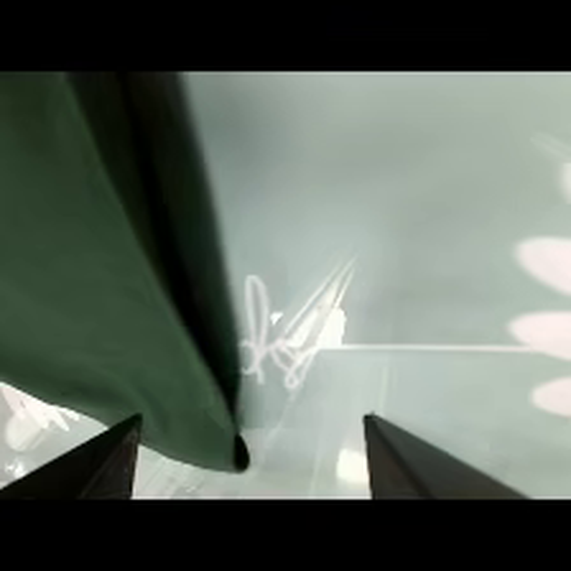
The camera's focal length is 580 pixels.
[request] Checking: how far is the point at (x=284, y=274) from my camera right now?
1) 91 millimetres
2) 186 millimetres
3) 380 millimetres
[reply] 2) 186 millimetres
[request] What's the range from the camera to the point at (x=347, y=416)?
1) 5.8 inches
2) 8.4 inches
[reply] 2) 8.4 inches
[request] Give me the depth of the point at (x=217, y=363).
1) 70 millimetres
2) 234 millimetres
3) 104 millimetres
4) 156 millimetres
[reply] 2) 234 millimetres
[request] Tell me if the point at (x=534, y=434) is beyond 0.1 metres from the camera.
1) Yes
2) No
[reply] 1) Yes
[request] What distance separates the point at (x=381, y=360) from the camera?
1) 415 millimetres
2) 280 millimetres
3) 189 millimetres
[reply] 3) 189 millimetres
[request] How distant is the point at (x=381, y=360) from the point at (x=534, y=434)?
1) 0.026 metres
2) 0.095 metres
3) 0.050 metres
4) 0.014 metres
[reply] 3) 0.050 metres
